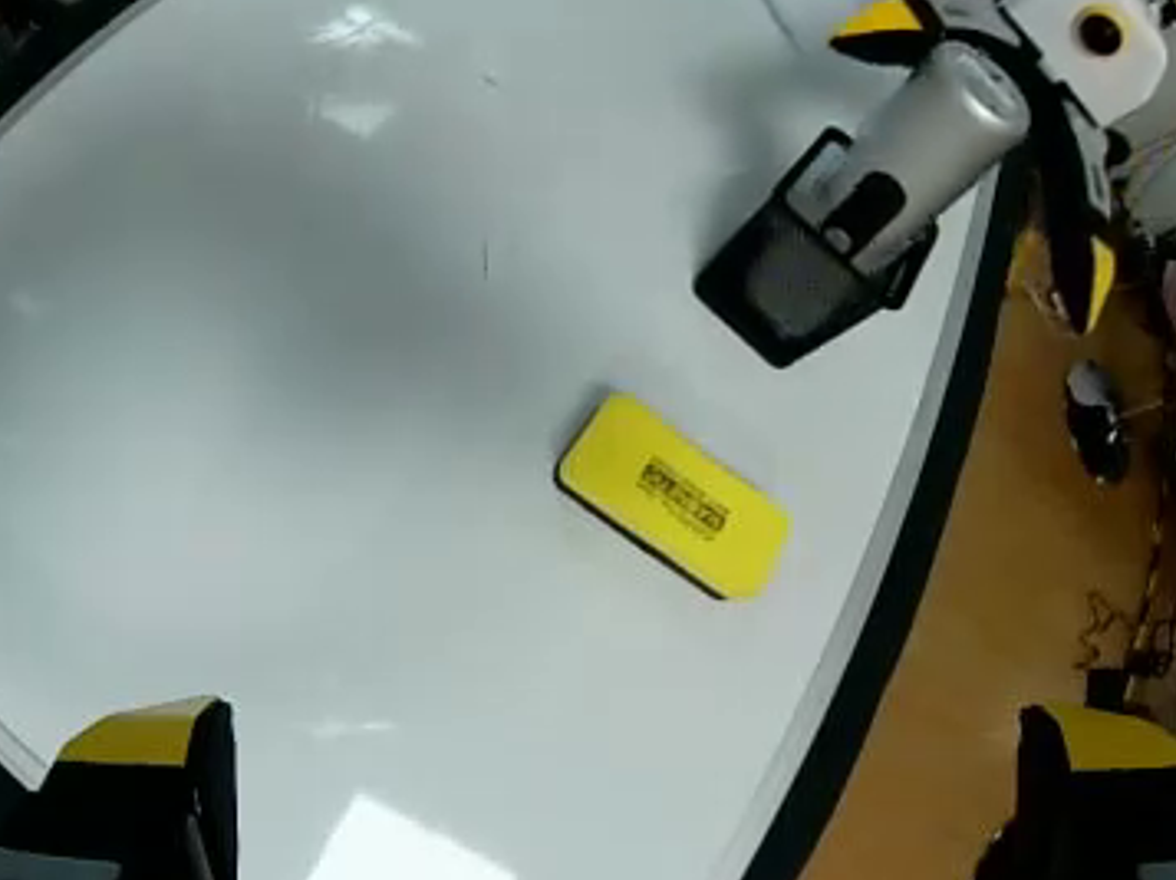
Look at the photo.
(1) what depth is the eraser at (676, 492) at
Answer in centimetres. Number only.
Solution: 31.3
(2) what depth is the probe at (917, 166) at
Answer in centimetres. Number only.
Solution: 26.1
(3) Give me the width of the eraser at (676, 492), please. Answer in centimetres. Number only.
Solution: 5.4
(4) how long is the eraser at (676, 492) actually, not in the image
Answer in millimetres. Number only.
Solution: 114
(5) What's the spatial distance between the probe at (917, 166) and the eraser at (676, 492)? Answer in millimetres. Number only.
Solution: 179
